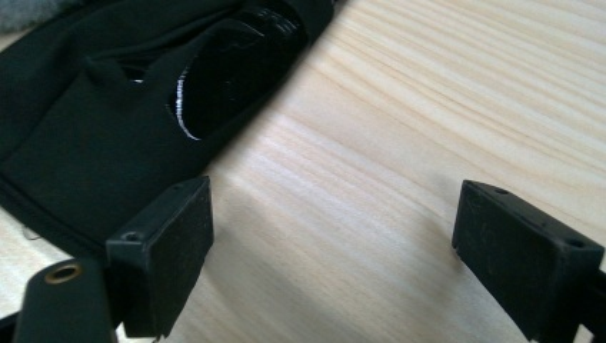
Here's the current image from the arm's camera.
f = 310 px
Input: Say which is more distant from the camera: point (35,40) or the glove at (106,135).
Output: Point (35,40).
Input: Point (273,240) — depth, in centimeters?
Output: Approx. 10.4 cm.
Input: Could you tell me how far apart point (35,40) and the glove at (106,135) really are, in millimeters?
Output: Approx. 63 mm.
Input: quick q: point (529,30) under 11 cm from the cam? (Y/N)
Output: N.
